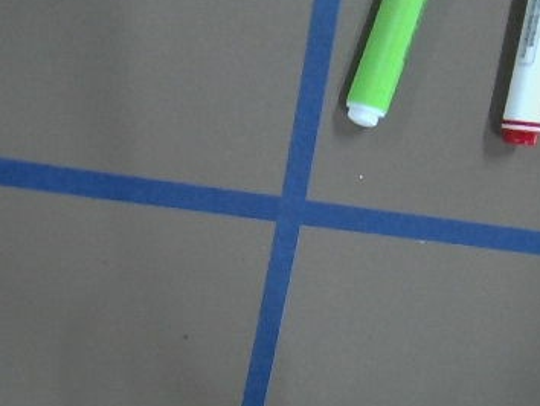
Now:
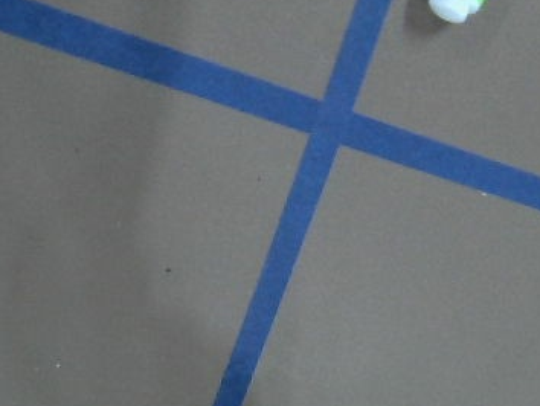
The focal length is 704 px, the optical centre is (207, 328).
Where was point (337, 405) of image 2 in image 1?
out of view
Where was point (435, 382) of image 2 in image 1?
[411, 392]
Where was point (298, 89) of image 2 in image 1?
[261, 190]
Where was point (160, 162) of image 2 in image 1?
[167, 259]
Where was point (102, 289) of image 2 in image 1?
[137, 357]
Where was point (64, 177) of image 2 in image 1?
[99, 280]
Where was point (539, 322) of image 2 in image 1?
[488, 334]
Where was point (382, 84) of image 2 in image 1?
[324, 176]
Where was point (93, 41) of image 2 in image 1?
[107, 183]
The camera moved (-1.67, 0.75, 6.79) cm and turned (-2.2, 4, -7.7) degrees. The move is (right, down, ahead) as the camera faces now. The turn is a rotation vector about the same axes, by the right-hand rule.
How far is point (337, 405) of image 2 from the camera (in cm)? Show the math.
In image 1: out of view, so can't triangulate
Depth by eye ≈ 24.8 cm
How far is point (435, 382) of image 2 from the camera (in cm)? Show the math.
In image 1: (411, 392)
Lens distortion: small
With the camera's turn undone = (411, 392) rotated by (2.2, -4, 7.7) degrees = (350, 387)
Disparity in x = 350 − 435 = -85 px
Pixels from centre = 350 − 207 = 143 px
Depth = (focal length × move right − pixels from centre × move ahead) / disparity = (704 × (-1.67) − 143 × 6.79) / (-85) = (-1175.68 − 970.97) / (-85) = -2146.65 / (-85) = 25.3 cm
